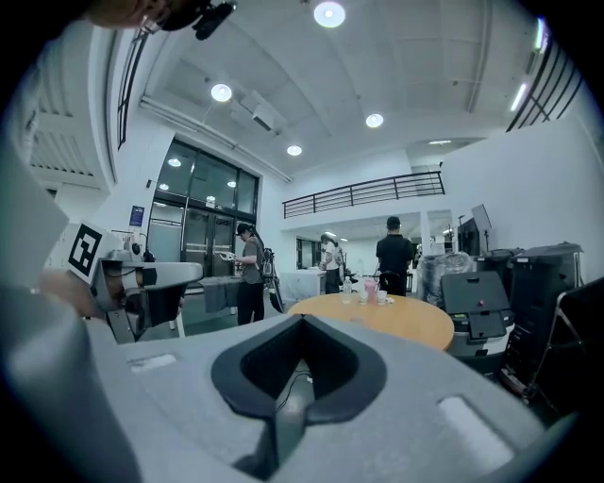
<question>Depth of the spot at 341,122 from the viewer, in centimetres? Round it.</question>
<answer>Roughly 431 cm</answer>
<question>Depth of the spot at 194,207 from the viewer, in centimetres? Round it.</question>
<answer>Roughly 341 cm</answer>
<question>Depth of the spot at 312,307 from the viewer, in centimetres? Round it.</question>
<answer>Roughly 94 cm</answer>
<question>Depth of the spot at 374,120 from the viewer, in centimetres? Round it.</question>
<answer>Roughly 320 cm</answer>
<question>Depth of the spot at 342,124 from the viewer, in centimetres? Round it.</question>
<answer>Roughly 443 cm</answer>
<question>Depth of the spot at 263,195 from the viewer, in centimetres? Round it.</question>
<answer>Roughly 532 cm</answer>
